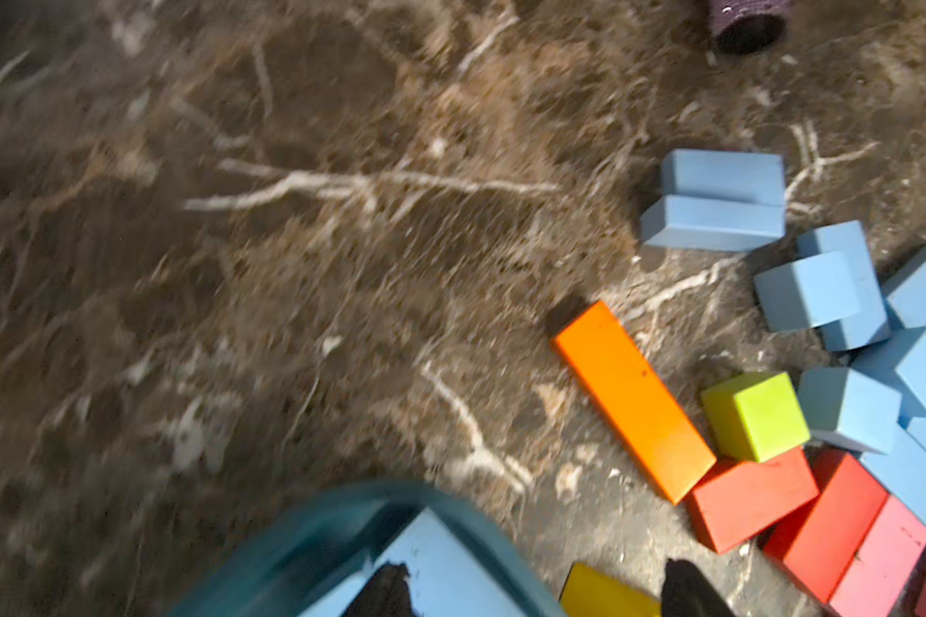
Sideways bump of the small matte sky-blue cube at [808, 290] with the gripper: trailing edge is right or left, camera view?
Options: left | right
left
If a hand at the photo's centre reaches for the small matte sky-blue cube at [808, 290], does it go right or left?
Options: right | left
right
